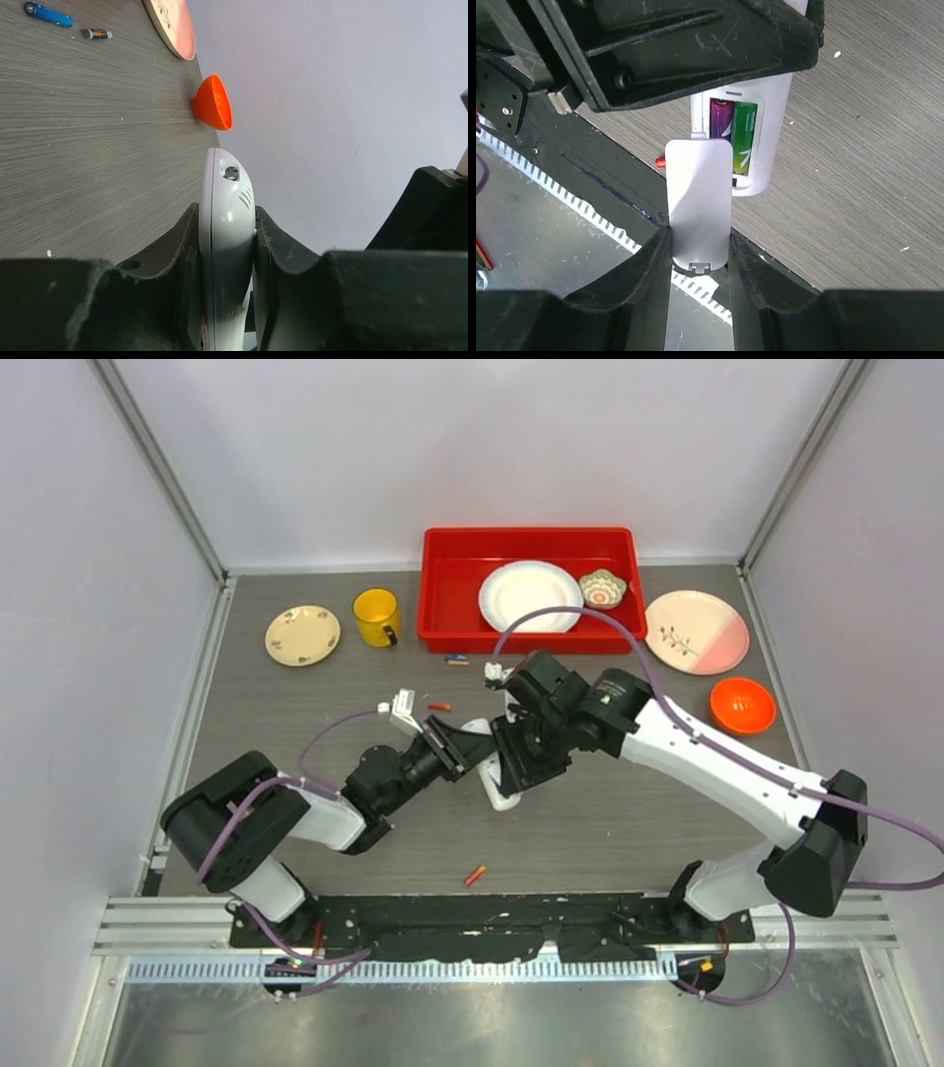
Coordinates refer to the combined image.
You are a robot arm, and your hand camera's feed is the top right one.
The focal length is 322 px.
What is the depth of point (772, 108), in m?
0.140
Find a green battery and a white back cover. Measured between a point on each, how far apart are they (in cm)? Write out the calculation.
Green battery: pixel (744, 135), depth ≈ 15.0 cm
White back cover: pixel (699, 201), depth ≈ 13.4 cm
Gap across the image ≈ 3.7 cm
Depth gap = 15.0 - 13.4 = 1.6 cm
Distance = √(gap across the image² + depth gap²) = √(3.7² + 1.6²) = 4.0 cm
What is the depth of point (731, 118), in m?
0.147
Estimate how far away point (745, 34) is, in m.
0.107
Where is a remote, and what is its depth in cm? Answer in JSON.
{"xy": [767, 156], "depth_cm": 16.1}
